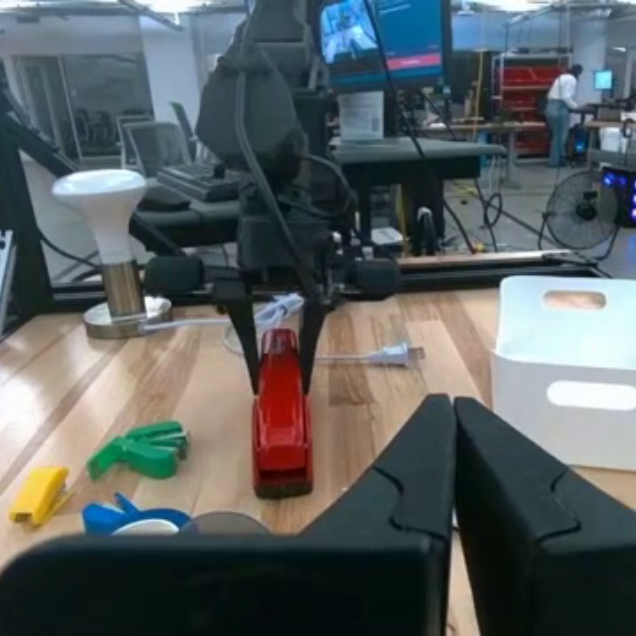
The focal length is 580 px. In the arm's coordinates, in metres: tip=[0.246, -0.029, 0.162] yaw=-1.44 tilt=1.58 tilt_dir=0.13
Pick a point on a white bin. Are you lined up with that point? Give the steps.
White bin: pixel (596, 368)
Going straight down, the gripper lands: below the image
Error right in the image ≈ 0.115 m
Error up in the image ≈ 0.249 m
Image right, in the arm's axes = (cos(yaw), sin(yaw)) = (cos(-1.44), sin(-1.44)) = (0.130, -0.991)
Image up, in the arm's axes = (-sin(yaw), cos(yaw)) = (0.991, 0.130)
Move = error right × image right + error up × image up = 0.115 × (0.130, -0.991) + 0.249 × (0.991, 0.130) = (0.262, -0.082) m
Goal = tip + move = (0.246, -0.029) + (0.262, -0.082) = (0.508, -0.111) m
Distance to move = √(0.262² + (-0.082)²) = 0.275 m
Lined up (within 0.02 m)? 0.275 ≥ 0.02, so no
